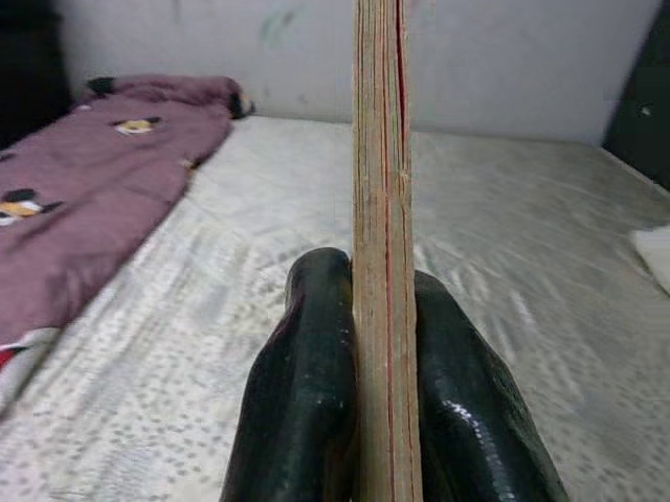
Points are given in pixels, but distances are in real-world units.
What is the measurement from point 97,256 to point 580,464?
2.280 feet

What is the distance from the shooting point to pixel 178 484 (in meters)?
0.401

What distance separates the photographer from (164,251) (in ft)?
2.380

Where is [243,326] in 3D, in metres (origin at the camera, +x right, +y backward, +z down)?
(-0.129, -0.585, 0.106)

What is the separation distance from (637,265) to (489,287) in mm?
337

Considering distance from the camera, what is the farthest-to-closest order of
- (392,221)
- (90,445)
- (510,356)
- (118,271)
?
(118,271), (510,356), (90,445), (392,221)

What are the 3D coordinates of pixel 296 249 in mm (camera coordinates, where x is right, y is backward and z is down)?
(-71, -757, -1)

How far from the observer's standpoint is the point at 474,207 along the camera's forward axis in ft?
3.103

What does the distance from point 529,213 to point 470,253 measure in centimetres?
25.6

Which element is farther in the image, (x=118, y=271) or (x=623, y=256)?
(x=623, y=256)

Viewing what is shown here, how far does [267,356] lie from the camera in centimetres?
6.6

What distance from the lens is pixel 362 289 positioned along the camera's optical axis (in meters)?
0.070

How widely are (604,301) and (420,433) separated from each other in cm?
76.9

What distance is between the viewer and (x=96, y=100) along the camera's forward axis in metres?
1.283

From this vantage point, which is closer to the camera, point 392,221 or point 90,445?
point 392,221

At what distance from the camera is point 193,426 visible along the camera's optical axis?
0.453m

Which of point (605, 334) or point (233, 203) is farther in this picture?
point (233, 203)

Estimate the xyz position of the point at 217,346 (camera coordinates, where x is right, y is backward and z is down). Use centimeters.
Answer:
(-15.5, -55.1, 12.6)

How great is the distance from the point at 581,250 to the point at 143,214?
842mm

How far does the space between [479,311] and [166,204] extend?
2.017ft

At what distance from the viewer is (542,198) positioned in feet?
3.346

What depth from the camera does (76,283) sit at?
0.597 m

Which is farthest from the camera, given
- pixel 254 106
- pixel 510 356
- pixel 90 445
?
pixel 254 106
